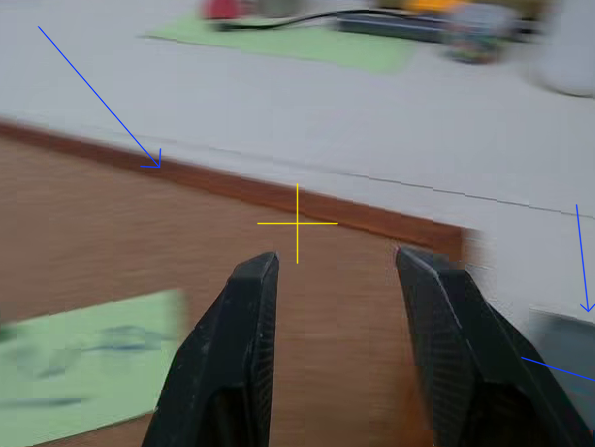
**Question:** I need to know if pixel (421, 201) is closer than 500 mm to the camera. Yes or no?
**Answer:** yes

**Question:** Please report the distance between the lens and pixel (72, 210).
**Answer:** approximately 208 mm

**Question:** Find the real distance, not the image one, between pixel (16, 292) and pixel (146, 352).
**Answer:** approximately 70 mm

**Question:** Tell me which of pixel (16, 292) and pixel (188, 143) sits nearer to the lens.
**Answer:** pixel (16, 292)

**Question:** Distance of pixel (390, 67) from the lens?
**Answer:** approximately 366 mm

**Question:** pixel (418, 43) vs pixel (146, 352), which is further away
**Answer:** pixel (418, 43)

